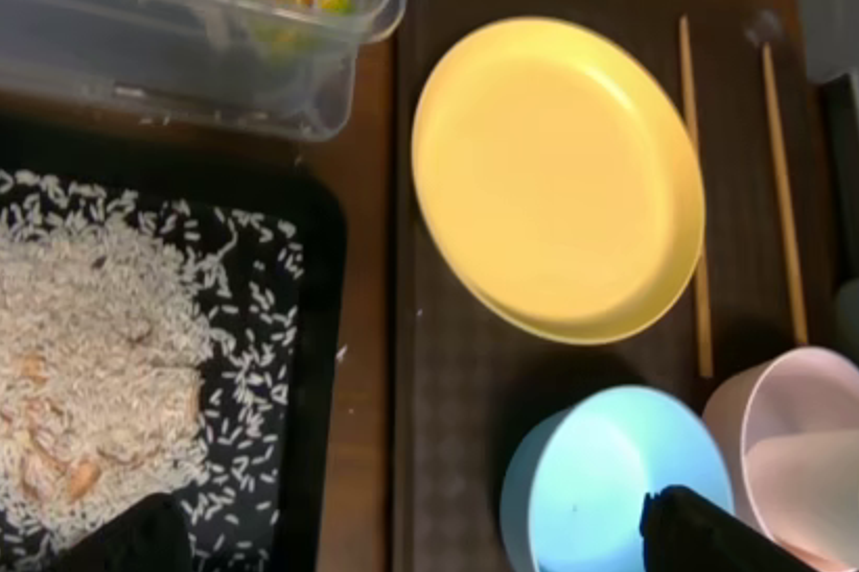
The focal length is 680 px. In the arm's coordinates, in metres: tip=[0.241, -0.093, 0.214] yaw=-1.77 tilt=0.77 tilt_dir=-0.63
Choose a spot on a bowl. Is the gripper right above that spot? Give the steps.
Bowl: at (621, 447)
Going straight down, the gripper lands at: (212, 468)
Gap right in the image ≈ 0.208 m
Gap up in the image ≈ 0.011 m
Image right, in the arm's axes = (cos(yaw), sin(yaw)) = (cos(-1.77), sin(-1.77)) = (-0.198, -0.980)
Image up, in the arm's axes = (-sin(yaw), cos(yaw)) = (0.980, -0.198)
Move = gap right × image right + gap up × image up = 0.208 × (-0.198, -0.980) + 0.011 × (0.980, -0.198) = (-0.030, -0.206) m
New position = tip + move = (0.241, -0.093) + (-0.030, -0.206) = (0.211, -0.299) m
Distance to move = √((-0.030)² + (-0.206)²) = 0.208 m
Lined up (within 0.02 m)? 0.208 ≥ 0.02, so no
